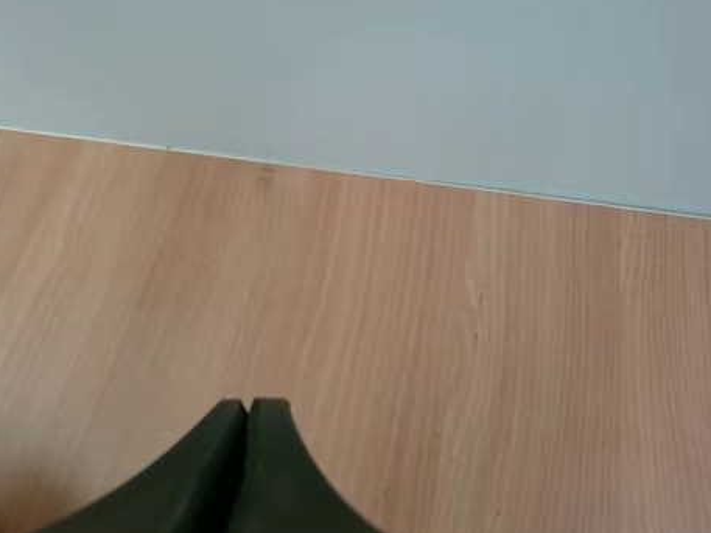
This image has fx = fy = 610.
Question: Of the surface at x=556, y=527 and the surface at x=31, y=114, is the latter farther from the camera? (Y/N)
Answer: Y

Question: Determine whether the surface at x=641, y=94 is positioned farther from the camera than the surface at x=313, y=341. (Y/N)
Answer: N

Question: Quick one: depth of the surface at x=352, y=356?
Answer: roughly 323 millimeters

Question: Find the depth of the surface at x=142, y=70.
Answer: roughly 332 millimeters

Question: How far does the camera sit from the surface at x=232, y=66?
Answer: roughly 315 millimeters

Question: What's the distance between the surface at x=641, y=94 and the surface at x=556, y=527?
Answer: roughly 202 millimeters

